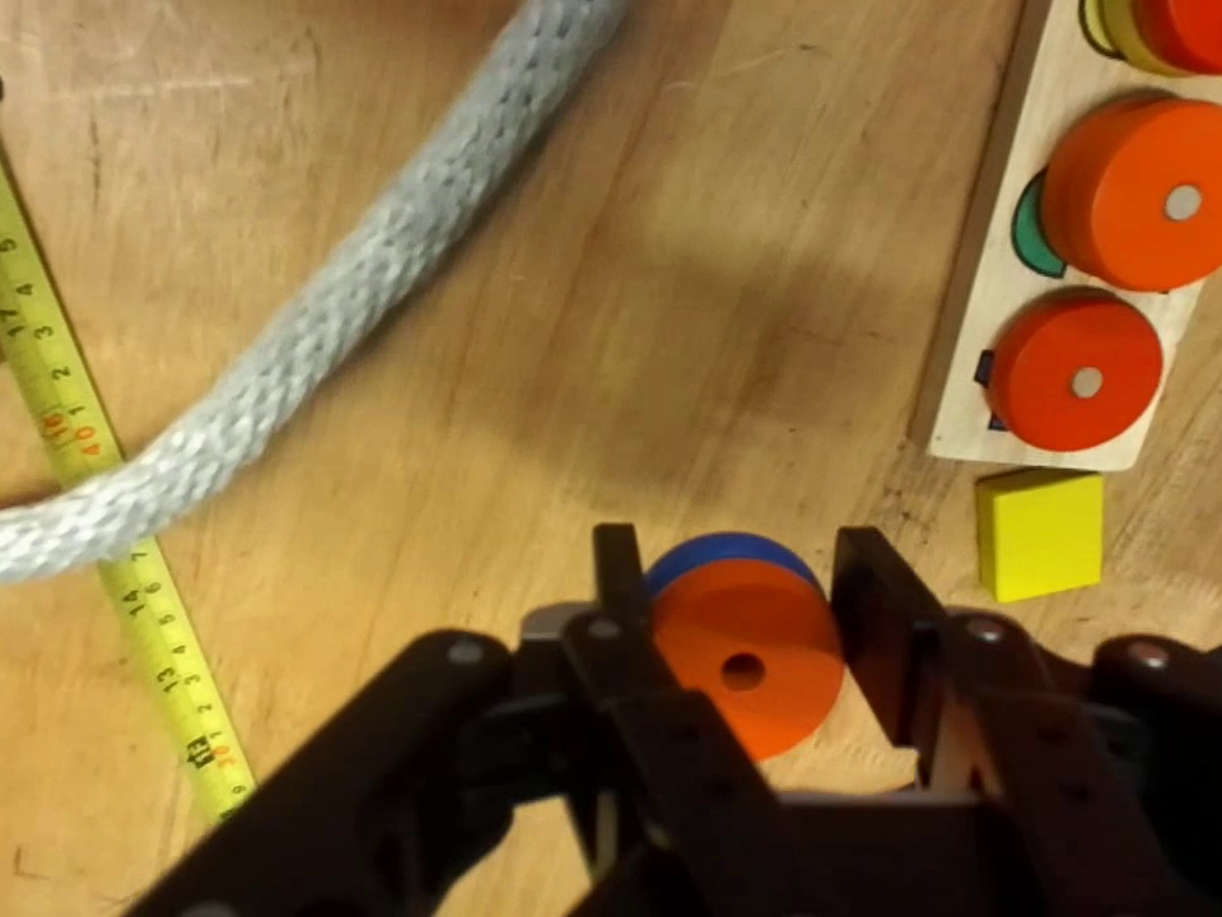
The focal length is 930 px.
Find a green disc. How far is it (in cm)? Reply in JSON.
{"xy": [1036, 231], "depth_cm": 20.7}
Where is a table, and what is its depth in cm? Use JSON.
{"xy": [518, 498], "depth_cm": 24.2}
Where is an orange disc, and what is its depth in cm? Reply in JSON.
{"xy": [747, 676], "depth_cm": 16.5}
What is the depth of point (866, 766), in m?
0.289
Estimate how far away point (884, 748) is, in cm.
28.6
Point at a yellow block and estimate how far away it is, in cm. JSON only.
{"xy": [1043, 536], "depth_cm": 24.2}
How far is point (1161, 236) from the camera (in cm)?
18.8
